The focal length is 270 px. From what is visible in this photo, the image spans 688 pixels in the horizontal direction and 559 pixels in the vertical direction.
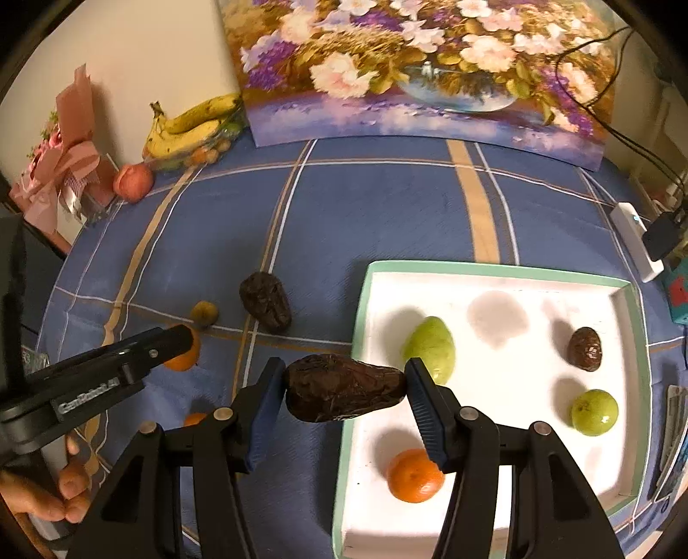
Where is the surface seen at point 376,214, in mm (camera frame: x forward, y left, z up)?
(258, -35, 82)

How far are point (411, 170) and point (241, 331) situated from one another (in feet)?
0.847

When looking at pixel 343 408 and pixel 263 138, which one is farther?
pixel 263 138

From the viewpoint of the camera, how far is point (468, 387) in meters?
0.177

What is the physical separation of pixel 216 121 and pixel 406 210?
35.3 centimetres

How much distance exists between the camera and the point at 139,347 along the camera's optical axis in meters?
0.110

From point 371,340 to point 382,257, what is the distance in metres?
0.078

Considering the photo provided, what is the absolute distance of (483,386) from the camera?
0.174 m

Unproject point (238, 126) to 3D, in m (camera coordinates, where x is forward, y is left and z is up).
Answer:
(0.374, 0.186, 0.301)

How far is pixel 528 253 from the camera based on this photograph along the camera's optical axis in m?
0.214

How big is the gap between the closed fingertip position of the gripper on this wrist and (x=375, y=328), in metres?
0.084

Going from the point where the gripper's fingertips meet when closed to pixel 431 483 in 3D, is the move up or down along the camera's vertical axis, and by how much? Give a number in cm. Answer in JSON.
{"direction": "down", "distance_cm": 8.0}

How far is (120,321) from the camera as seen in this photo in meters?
0.255

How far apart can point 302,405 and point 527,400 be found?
0.592ft

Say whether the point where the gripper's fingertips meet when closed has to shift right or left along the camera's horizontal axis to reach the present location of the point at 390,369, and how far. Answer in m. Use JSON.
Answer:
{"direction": "right", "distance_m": 0.020}

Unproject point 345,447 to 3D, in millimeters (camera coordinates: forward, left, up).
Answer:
(151, -1, -99)

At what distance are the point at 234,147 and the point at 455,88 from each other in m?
0.371

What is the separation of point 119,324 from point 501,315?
0.434 meters

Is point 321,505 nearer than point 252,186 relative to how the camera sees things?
Yes

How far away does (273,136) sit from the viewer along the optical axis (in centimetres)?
35.0

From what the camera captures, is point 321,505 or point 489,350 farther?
point 489,350

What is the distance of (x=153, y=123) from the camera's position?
1.088 ft

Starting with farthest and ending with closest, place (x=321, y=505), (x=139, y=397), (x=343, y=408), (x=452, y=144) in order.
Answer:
(x=452, y=144)
(x=139, y=397)
(x=321, y=505)
(x=343, y=408)

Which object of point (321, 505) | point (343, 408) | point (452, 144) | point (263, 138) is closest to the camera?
point (343, 408)

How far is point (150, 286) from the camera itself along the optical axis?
0.886ft

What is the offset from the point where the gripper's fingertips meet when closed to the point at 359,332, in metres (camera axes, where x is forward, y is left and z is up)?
(0.056, -0.011, 0.010)

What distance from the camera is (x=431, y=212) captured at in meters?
0.249
